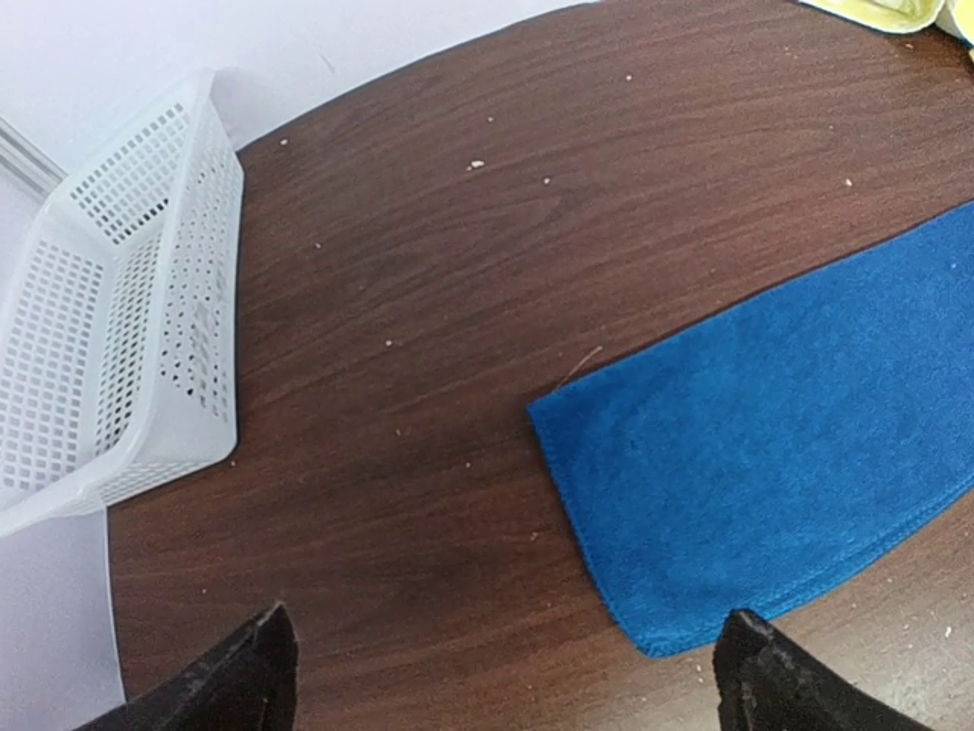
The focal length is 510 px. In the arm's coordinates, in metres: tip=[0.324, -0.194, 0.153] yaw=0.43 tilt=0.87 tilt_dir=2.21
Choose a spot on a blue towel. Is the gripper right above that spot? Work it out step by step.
Blue towel: at (738, 465)
Where the gripper would land: (576, 617)
Gap right in the picture ≈ 0.081 m
Gap up in the picture ≈ 0.065 m
Picture right, in the arm's axes = (cos(yaw), sin(yaw)) = (cos(0.43), sin(0.43)) = (0.909, 0.417)
Picture up, in the arm's axes = (-sin(yaw), cos(yaw)) = (-0.417, 0.909)
Move = gap right × picture right + gap up × picture up = 0.081 × (0.909, 0.417) + 0.065 × (-0.417, 0.909) = (0.047, 0.093) m
New position = tip + move = (0.324, -0.194) + (0.047, 0.093) = (0.371, -0.101) m
Length of the move = √(0.047² + 0.093²) = 0.104 m
Lined up (within 0.02 m)? 0.104 ≥ 0.02, so no
